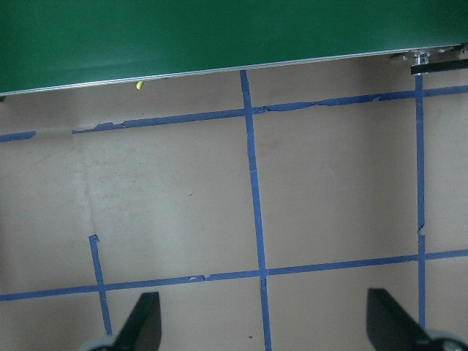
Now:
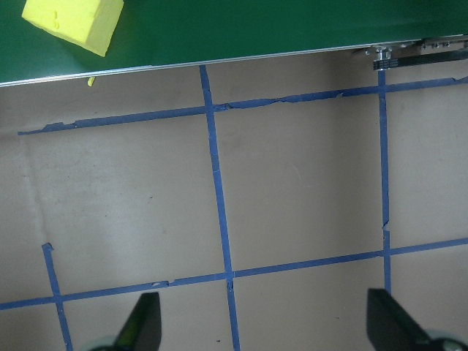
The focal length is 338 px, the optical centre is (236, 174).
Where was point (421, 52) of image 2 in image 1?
[460, 57]
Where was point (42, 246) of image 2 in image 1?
[89, 237]
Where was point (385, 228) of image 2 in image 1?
[420, 232]
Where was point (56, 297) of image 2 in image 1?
[100, 286]
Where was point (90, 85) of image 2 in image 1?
[138, 88]
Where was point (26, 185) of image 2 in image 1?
[77, 180]
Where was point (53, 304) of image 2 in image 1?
[97, 293]
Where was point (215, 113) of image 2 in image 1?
[253, 116]
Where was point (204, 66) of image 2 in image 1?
[244, 71]
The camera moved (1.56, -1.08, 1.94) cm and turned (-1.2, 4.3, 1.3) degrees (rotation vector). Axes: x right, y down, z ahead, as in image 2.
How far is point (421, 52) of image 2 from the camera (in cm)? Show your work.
Match in image 1: (460, 57)
Lens distortion: small
Without the rotation = (460, 57) rotated by (1.2, -4.3, -1.3) degrees = (424, 50)
Disparity in x = 424 - 421 = 3 px, too small to triangulate
Depth ≈ 44.0 cm
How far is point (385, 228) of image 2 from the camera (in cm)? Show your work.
Match in image 1: (420, 232)
Lens distortion: small
Without the rotation = (420, 232) rotated by (1.2, -4.3, -1.3) degrees = (389, 219)
Disparity in y = 219 - 228 = -9 px, too small to triangulate
Depth ≈ 50.5 cm
